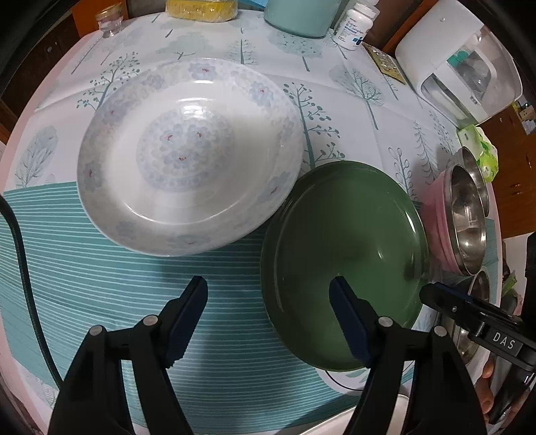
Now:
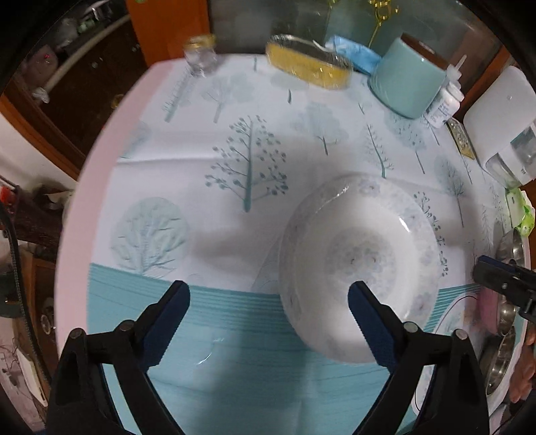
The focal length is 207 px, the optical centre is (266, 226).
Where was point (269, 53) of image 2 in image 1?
[166, 6]
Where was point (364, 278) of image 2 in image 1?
[184, 154]
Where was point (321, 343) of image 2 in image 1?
[107, 220]
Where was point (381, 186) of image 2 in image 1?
[216, 67]
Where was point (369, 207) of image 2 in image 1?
[203, 89]
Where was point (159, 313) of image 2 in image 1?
on the gripper
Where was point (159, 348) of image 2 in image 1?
on the gripper
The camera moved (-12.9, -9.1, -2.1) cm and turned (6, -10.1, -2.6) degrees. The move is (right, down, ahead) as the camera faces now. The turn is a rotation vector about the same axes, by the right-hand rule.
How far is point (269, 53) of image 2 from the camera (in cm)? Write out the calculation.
In image 1: (166, 6)
Lens distortion: too large to triangulate
Estimated depth ≈ 24.8 cm
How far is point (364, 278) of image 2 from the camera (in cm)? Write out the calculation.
In image 1: (184, 154)
Lens distortion: too large to triangulate
Estimated depth ≈ 18.0 cm
